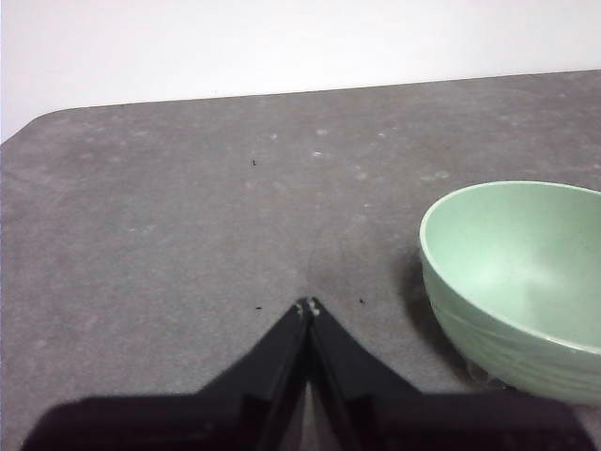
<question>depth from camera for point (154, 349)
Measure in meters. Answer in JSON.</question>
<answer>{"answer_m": 0.284}</answer>
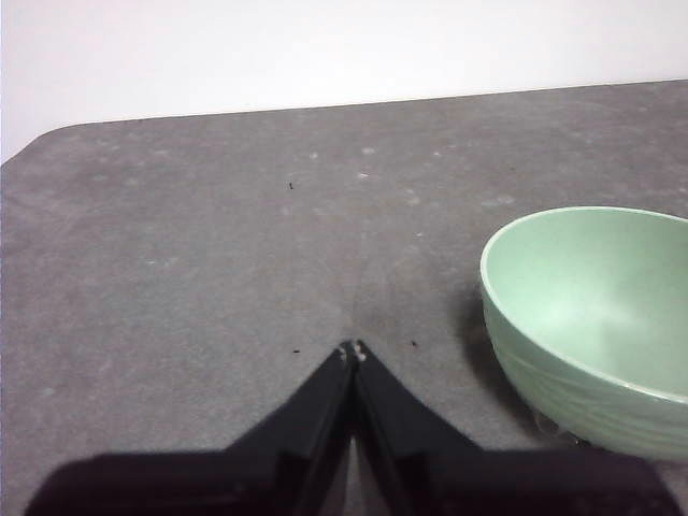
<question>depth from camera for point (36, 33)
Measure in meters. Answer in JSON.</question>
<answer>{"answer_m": 0.682}</answer>
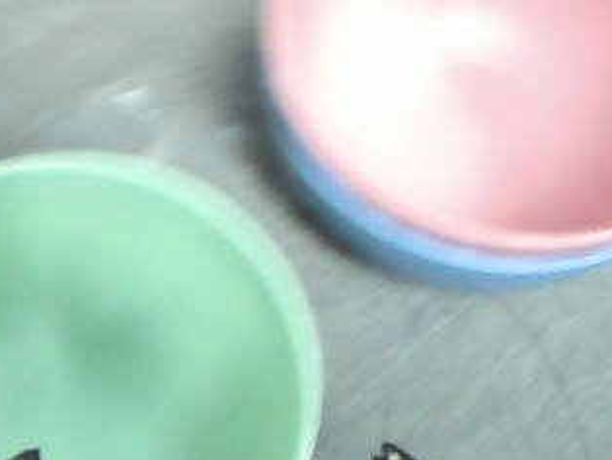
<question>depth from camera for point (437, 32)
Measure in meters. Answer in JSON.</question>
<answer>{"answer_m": 0.369}</answer>
